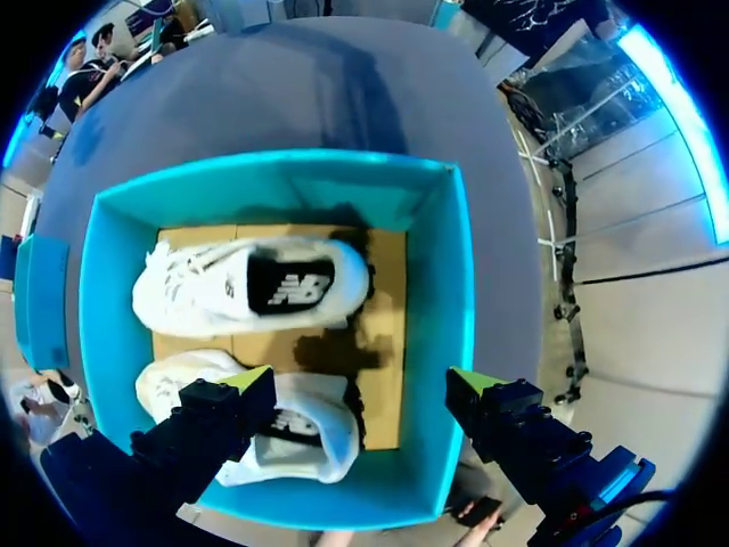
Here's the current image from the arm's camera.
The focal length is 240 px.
Input: farther from camera: the surface at (183, 136) or the shoebox at (451, 285)? Tell me briefly.
Output: the surface at (183, 136)
Input: How far are the shoebox at (451, 285) and the surface at (262, 90) from each other? Tell me briefly.
Output: Roughly 17.2 inches.
Input: Is the surface at (492, 244) more distant from the camera than 7.9 inches? Answer yes or no.
Output: yes
Input: Please determine how far apart the surface at (183, 136) and the surface at (451, 269) are. Tell me briefly.
Output: Around 18.4 inches, point to point.
Input: What's the depth to the surface at (262, 90)? Tell me briefly.
Output: Around 11.9 inches.
Input: depth of the surface at (451, 269)
Tell me briefly.
Output: The depth is 6.6 inches.
Input: Order the surface at (180, 344) and the surface at (349, 109) by distance to the camera: which is closest? Tell me briefly.
Output: the surface at (180, 344)
Input: the depth at the surface at (553, 336)? Tell me briefly.
Output: It's about 45.0 inches away.
